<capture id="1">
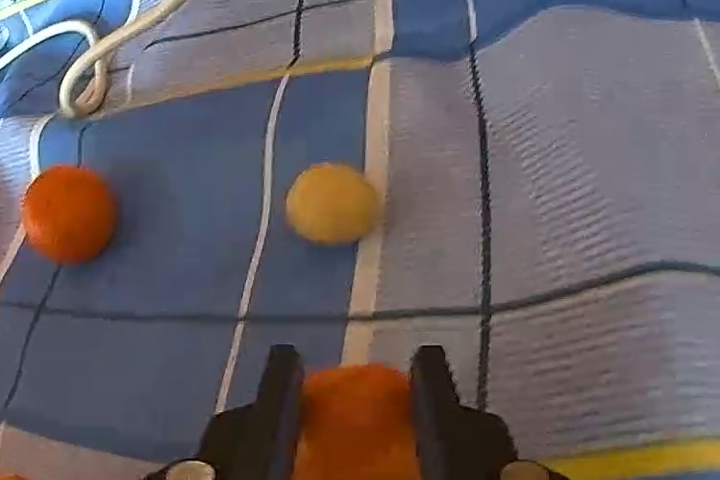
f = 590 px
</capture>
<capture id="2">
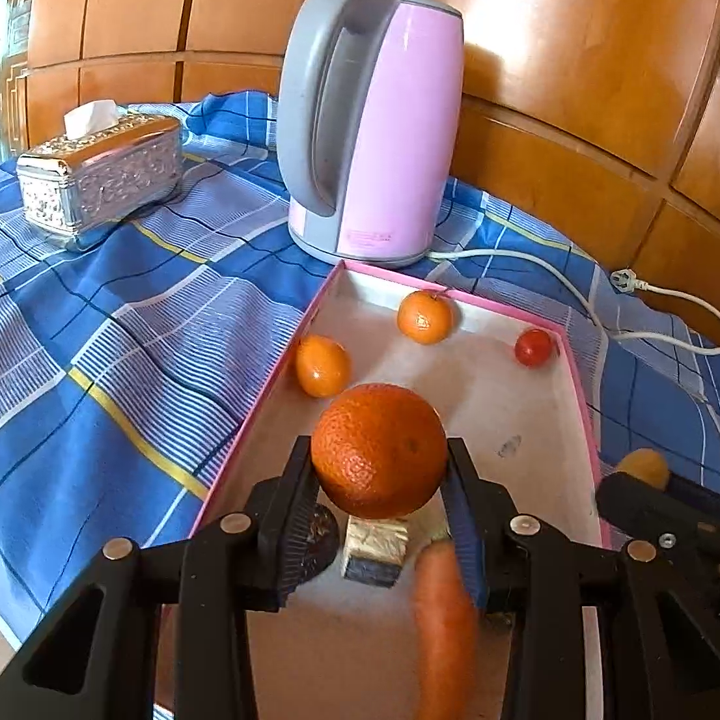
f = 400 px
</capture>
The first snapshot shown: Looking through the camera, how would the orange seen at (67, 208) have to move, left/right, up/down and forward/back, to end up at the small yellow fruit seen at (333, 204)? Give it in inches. 4.1 in to the right, 0.1 in up, 1.0 in back.
